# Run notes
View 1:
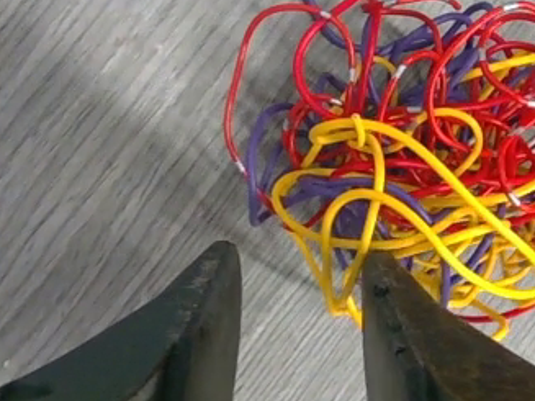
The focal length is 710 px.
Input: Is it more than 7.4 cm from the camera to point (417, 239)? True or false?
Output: True.
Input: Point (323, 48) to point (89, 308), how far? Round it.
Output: 9 cm.
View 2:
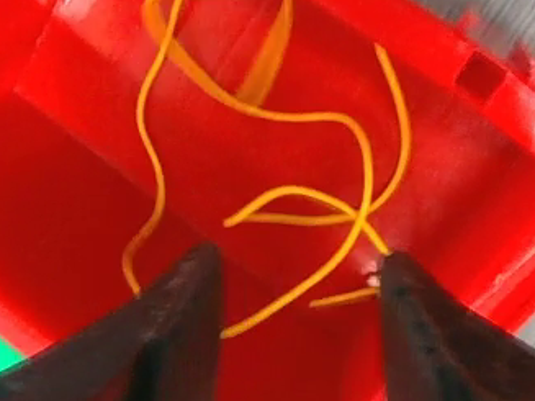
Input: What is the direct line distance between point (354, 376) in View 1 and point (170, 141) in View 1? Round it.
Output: 9 cm.
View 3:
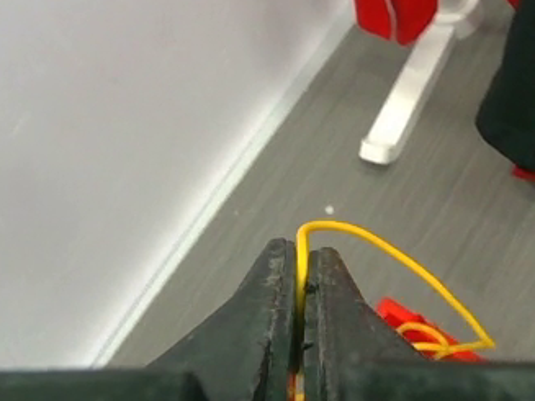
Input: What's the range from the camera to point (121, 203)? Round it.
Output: 64 cm.
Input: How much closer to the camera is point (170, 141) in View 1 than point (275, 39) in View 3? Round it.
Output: 53 cm.
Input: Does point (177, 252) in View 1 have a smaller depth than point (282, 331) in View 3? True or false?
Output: False.
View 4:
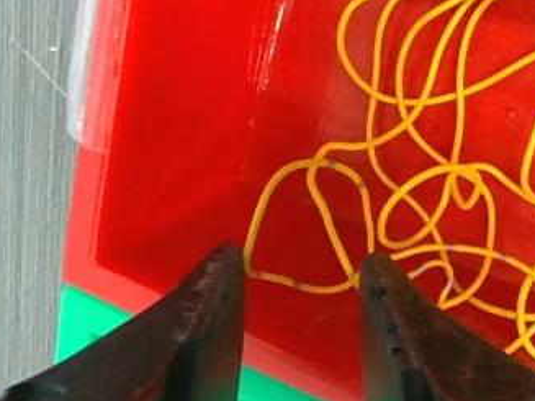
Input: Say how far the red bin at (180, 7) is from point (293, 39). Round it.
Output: 6 cm.
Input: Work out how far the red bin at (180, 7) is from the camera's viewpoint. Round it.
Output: 17 cm.
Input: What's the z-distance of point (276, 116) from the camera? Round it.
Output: 23 cm.
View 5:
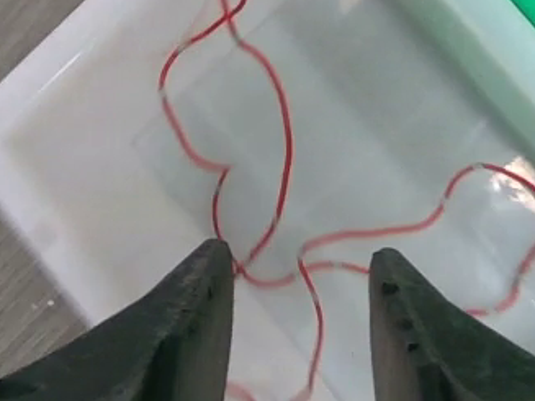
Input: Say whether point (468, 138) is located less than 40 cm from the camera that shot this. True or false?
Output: True.
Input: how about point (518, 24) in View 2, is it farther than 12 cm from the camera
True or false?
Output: True.
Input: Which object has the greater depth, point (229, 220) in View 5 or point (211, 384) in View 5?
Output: Point (229, 220) in View 5.
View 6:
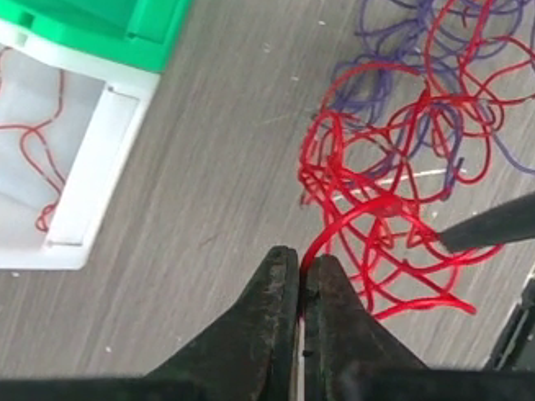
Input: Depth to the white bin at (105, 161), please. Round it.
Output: 39 cm.
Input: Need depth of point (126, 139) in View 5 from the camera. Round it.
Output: 25 cm.
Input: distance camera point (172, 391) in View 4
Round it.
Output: 8 cm.
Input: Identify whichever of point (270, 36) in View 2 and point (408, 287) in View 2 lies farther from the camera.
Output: Point (270, 36) in View 2.
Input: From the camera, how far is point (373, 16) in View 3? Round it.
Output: 59 cm.
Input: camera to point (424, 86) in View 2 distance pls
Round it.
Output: 20 cm.
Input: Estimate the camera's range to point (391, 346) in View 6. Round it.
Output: 9 cm.
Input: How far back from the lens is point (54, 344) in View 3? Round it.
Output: 65 cm.
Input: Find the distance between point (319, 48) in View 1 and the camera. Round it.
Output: 18 cm.
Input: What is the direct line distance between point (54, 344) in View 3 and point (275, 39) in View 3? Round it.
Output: 36 cm.
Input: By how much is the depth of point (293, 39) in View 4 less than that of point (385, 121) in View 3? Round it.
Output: 43 cm.
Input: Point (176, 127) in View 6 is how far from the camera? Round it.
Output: 42 cm.
